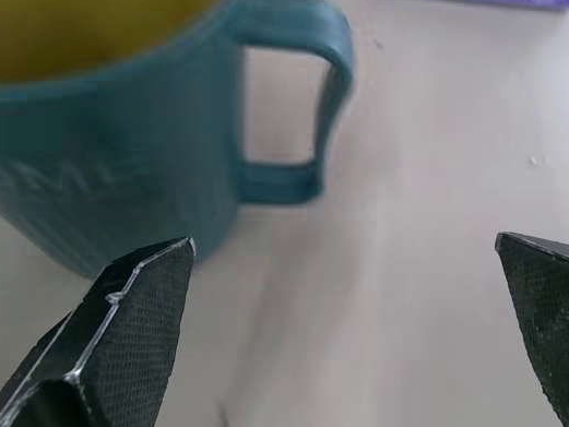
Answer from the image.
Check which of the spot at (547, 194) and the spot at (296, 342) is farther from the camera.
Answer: The farther one is the spot at (547, 194).
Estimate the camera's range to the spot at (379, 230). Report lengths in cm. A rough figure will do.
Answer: Maybe 16 centimeters.
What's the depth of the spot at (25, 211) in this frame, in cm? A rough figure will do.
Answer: Roughly 10 centimeters from the viewpoint.
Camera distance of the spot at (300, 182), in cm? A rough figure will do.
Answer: Around 14 centimeters.
